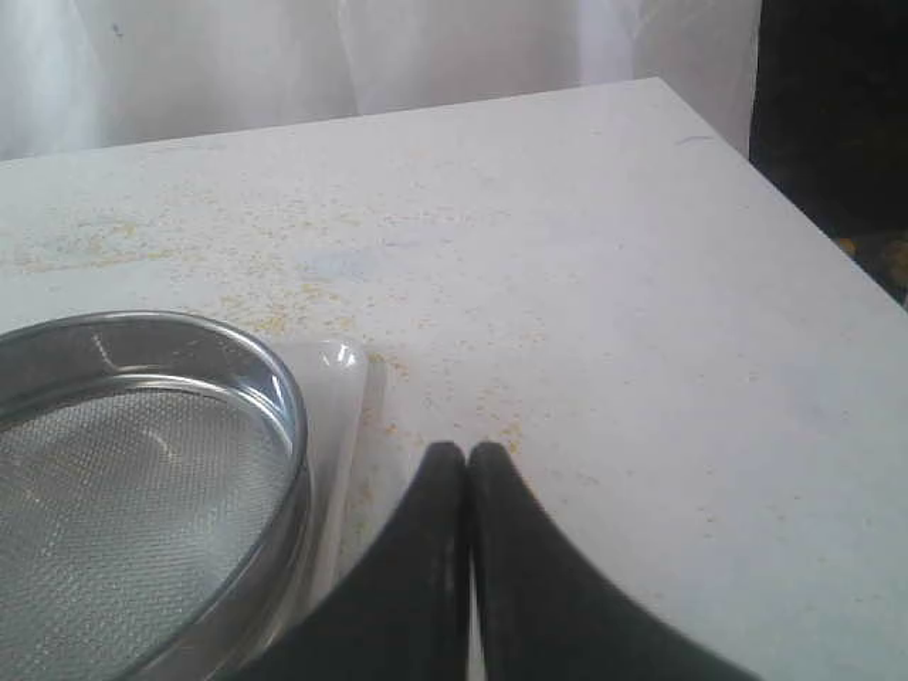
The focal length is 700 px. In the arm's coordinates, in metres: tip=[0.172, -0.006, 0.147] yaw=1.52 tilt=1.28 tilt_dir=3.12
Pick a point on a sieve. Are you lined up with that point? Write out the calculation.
Sieve: at (135, 484)
Going straight down, the gripper lands: below the picture
Gap right in the picture ≈ -0.154 m
Gap up in the picture ≈ 0.132 m
Picture right, in the arm's axes = (cos(yaw), sin(yaw)) = (cos(1.52), sin(1.52)) = (0.051, 0.999)
Picture up, in the arm's axes = (-sin(yaw), cos(yaw)) = (-0.999, 0.051)
Move = gap right × picture right + gap up × picture up = -0.154 × (0.051, 0.999) + 0.132 × (-0.999, 0.051) = (-0.140, -0.147) m
Target = tip + move = (0.172, -0.006) + (-0.140, -0.147) = (0.032, -0.153) m
Distance to move = √((-0.140)² + (-0.147)²) = 0.203 m
Lined up (within 0.02 m)? 0.203 ≥ 0.02, so no
